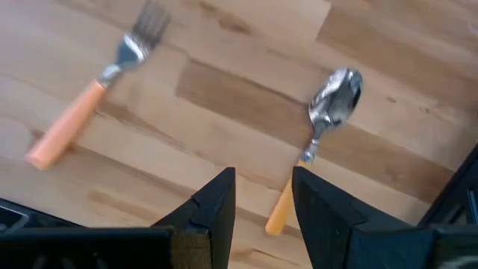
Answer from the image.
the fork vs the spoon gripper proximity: The spoon.
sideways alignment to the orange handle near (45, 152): Left: 209 mm.
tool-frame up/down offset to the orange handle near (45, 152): Down: 45 mm.
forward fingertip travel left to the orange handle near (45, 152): 123 mm.
